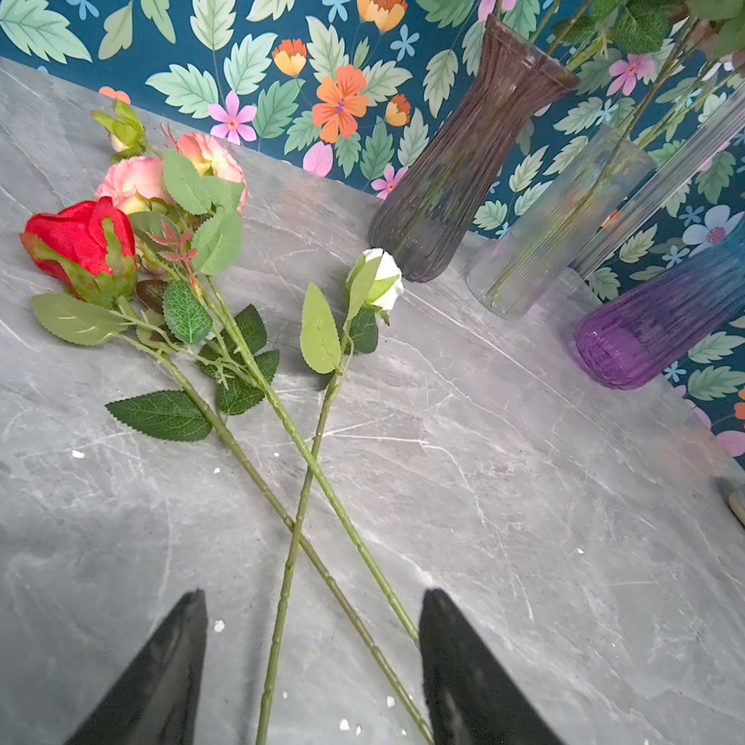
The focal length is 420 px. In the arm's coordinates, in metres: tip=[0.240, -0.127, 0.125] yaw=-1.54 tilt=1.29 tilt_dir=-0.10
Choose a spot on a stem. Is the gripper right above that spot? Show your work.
Stem: pixel (223, 311)
Spot straight below the gripper: (193, 714)
Gap right in the image ≈ -0.028 m (measured parallel to the ground, though from here the point appears right of the landing spot)
Gap up in the image ≈ 0.185 m
Image right, in the arm's axes = (cos(yaw), sin(yaw)) = (cos(-1.54), sin(-1.54)) = (0.031, -1.000)
Image up, in the arm's axes = (-sin(yaw), cos(yaw)) = (1.000, 0.031)
Move = gap right × image right + gap up × image up = -0.028 × (0.031, -1.000) + 0.185 × (1.000, 0.031) = (0.184, 0.034) m
New position = tip + move = (0.240, -0.127) + (0.184, 0.034) = (0.424, -0.093) m
Length of the move = √(0.184² + 0.034²) = 0.187 m
Lined up (within 0.02 m)? 0.187 ≥ 0.02, so no
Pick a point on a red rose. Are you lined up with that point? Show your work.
Red rose: pixel (66, 241)
Spot straight below the gripper: (193, 714)
Gap right in the image ≈ -0.123 m
Gap up in the image ≈ 0.192 m
Image right, in the arm's axes = (cos(yaw), sin(yaw)) = (cos(-1.54), sin(-1.54)) = (0.031, -1.000)
Image up, in the arm's axes = (-sin(yaw), cos(yaw)) = (1.000, 0.031)
Move = gap right × image right + gap up × image up = -0.123 × (0.031, -1.000) + 0.192 × (1.000, 0.031) = (0.188, 0.129) m
New position = tip + move = (0.240, -0.127) + (0.188, 0.129) = (0.428, 0.002) m
Length of the move = √(0.188² + 0.129²) = 0.228 m
Lined up (within 0.02 m)? 0.228 ≥ 0.02, so no
